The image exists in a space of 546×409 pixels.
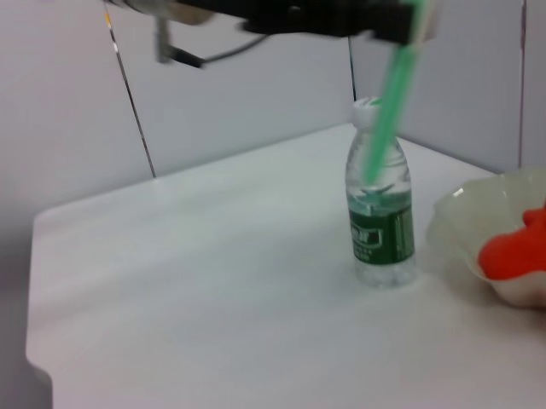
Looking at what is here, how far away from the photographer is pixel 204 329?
1.611 feet

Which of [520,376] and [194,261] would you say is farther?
[194,261]

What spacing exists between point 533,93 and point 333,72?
41.5 centimetres

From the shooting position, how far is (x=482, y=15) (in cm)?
64.2

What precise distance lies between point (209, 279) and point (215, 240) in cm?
9.0

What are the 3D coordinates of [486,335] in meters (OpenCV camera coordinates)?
(0.169, 0.106, 0.425)

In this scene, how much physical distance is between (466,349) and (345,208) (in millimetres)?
290

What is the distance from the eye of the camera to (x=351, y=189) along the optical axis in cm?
47.2

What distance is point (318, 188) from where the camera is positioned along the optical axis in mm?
745

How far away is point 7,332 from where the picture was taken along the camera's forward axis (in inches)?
34.62

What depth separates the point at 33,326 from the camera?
543mm

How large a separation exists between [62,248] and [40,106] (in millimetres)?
235

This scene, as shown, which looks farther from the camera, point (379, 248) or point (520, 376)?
point (379, 248)

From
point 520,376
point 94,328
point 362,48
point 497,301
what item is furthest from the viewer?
point 362,48

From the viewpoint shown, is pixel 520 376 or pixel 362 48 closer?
pixel 520 376

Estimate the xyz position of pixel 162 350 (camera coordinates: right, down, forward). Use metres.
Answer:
(-0.106, 0.132, 0.473)

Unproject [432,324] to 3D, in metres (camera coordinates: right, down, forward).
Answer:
(0.132, 0.102, 0.446)

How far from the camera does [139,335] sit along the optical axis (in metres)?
0.499

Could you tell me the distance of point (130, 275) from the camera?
0.604 metres

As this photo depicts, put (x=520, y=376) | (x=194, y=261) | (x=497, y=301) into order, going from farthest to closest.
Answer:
(x=194, y=261), (x=497, y=301), (x=520, y=376)

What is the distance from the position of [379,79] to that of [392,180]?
0.489 m

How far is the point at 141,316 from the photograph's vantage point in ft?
1.728

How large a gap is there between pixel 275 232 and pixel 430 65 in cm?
35.0
